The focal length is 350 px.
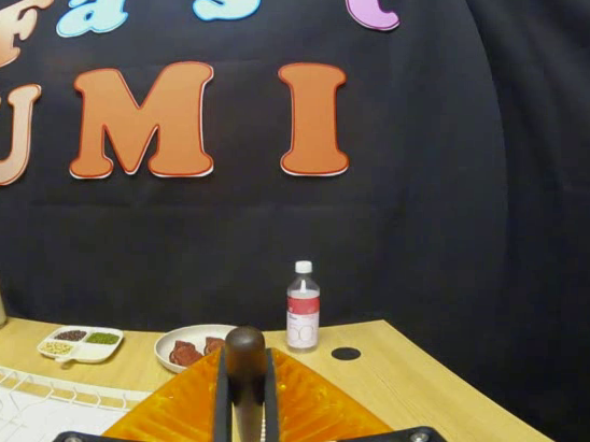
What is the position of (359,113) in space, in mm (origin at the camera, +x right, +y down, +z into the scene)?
(154, -281, 773)

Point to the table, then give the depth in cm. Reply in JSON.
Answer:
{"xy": [461, 429], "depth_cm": 32.0}

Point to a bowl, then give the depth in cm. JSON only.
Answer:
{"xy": [188, 346], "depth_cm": 57.3}

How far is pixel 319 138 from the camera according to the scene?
0.765 meters

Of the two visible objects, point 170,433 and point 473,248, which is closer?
point 170,433

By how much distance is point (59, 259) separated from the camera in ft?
2.343

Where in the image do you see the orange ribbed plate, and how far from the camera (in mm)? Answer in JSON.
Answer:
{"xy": [176, 419], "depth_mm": 85}

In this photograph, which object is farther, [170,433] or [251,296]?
[251,296]

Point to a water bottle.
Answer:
(303,307)

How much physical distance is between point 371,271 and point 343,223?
0.146m

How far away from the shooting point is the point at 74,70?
0.690 m

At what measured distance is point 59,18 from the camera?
2.196 feet

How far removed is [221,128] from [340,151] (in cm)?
27.2

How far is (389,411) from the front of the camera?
392mm

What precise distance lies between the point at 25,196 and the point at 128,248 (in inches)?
13.04

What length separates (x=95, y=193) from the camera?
2.350 feet

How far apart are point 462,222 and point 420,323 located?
0.301 m

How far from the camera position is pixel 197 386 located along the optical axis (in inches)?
4.29

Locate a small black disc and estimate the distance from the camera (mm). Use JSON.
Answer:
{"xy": [347, 352], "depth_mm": 583}

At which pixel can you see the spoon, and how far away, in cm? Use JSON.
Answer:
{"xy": [244, 348], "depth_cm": 11.2}

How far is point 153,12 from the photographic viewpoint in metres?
0.703

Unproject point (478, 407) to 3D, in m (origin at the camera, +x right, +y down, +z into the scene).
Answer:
(0.257, 0.284, 0.360)
